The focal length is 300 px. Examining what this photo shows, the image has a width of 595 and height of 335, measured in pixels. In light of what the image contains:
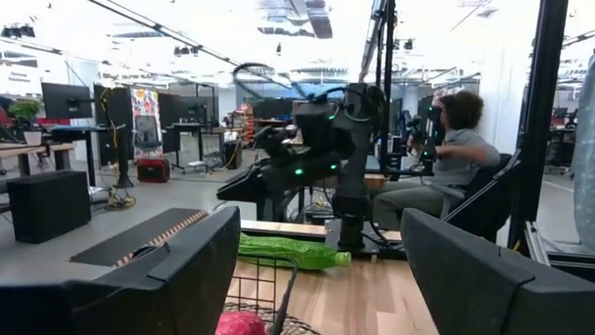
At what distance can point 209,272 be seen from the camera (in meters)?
0.08

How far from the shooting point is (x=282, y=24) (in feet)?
16.19

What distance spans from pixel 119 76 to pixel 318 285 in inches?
233.13

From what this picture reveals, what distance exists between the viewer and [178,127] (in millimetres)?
5433

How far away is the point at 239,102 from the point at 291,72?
3.731 ft

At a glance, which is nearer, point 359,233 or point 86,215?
point 359,233

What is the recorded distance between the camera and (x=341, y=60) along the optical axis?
515.1 cm

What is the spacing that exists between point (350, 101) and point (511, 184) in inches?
16.21

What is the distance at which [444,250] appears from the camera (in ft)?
0.26

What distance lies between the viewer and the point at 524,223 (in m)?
0.63

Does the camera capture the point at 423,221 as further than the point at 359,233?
No

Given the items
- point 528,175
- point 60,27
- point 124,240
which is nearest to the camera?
point 528,175

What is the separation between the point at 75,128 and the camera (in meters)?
3.59

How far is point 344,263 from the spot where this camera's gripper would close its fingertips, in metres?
0.54

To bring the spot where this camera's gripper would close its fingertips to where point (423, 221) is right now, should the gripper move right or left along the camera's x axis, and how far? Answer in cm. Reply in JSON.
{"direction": "right", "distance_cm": 2.7}

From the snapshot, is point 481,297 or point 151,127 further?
point 151,127

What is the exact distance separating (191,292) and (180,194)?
14.977ft

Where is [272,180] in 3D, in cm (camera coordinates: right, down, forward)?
(-4.1, 1.6, 46.7)

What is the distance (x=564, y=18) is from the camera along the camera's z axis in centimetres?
54.2

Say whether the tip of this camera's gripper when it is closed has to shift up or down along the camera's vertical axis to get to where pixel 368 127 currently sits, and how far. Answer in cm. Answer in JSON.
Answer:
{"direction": "up", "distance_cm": 9.1}

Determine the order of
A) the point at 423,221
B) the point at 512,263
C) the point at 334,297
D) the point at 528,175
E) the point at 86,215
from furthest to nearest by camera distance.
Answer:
1. the point at 86,215
2. the point at 528,175
3. the point at 334,297
4. the point at 423,221
5. the point at 512,263

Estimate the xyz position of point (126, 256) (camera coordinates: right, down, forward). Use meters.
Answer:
(-1.423, 0.712, 2.462)

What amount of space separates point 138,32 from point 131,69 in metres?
0.64

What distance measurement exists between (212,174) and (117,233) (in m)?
2.64

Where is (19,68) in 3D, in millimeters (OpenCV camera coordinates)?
(-4036, -1464, 4306)

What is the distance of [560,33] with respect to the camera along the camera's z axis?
548 mm

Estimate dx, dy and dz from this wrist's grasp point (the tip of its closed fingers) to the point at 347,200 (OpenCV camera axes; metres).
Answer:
(0.095, 0.049, 0.558)
